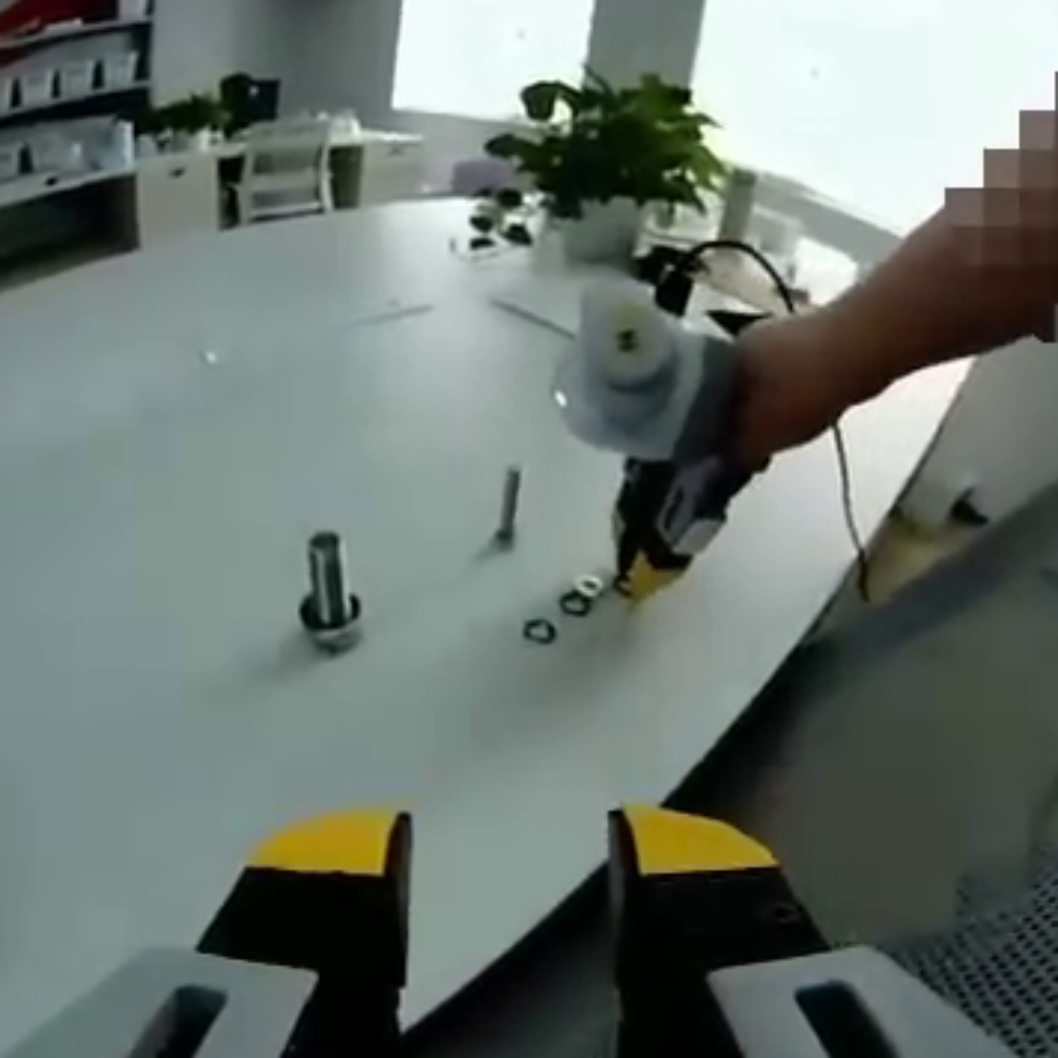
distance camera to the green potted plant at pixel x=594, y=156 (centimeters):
94.9
